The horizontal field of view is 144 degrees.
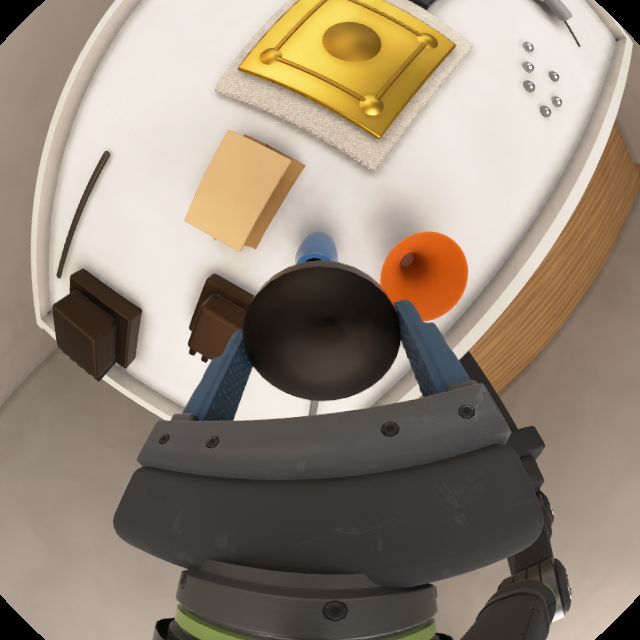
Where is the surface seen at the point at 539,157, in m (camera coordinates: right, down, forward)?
(0.363, -0.269, 0.245)

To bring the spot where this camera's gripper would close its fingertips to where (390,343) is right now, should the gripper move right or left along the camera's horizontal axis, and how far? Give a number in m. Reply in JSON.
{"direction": "right", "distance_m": 0.037}

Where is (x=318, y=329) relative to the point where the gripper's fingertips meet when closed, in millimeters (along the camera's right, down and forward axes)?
(-2, -1, -28)

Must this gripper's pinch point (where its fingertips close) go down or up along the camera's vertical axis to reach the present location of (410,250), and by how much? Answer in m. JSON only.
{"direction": "up", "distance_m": 0.093}

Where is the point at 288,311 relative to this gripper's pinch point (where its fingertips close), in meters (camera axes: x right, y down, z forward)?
(-0.016, -0.010, -0.031)

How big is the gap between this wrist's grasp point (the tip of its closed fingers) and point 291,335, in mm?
30

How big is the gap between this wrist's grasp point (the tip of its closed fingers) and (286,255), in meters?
0.232

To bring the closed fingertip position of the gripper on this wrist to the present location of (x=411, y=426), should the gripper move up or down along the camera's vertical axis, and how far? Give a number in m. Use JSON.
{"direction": "down", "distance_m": 0.021}

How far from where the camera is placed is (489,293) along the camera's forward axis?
0.350m

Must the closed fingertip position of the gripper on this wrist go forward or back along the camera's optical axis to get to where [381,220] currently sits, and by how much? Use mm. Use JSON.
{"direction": "forward", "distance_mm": 173}

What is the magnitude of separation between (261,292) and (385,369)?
81 millimetres

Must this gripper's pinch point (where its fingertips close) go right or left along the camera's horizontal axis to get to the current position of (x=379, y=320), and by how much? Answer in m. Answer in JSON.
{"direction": "right", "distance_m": 0.029}

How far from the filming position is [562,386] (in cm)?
104.6

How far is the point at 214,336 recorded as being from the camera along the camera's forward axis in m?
0.335

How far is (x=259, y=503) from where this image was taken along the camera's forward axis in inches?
1.79

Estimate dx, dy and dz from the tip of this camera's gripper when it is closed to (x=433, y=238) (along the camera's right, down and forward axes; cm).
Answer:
(12.8, -9.8, 10.5)

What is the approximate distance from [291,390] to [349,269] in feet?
0.263

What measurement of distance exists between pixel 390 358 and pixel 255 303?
0.260 feet

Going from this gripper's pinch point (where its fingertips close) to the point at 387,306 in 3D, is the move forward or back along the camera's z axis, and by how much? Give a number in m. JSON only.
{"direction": "back", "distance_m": 0.029}

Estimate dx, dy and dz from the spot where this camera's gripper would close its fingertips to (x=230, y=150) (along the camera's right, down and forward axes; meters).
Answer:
(-0.105, -0.203, 0.083)
